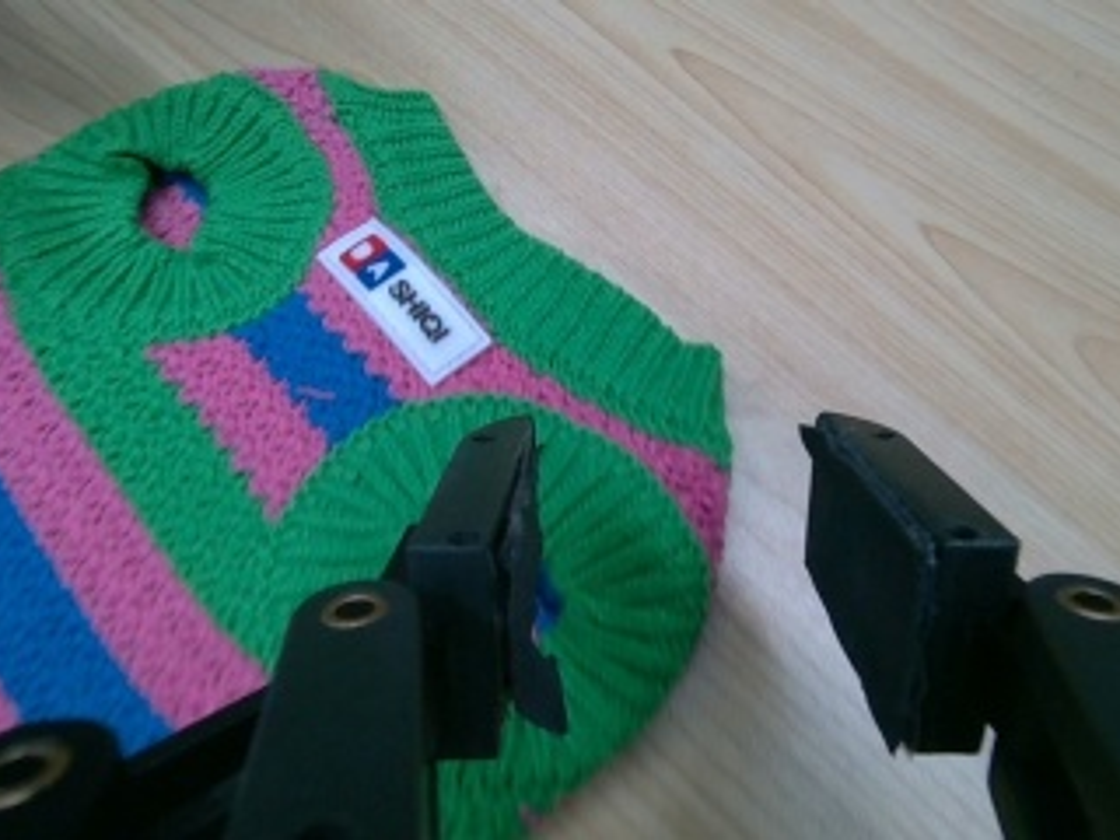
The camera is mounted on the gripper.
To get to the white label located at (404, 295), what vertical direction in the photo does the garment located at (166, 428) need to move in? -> up
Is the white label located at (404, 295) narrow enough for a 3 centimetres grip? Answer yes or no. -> Yes
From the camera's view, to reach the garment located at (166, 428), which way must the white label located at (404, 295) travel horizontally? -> left
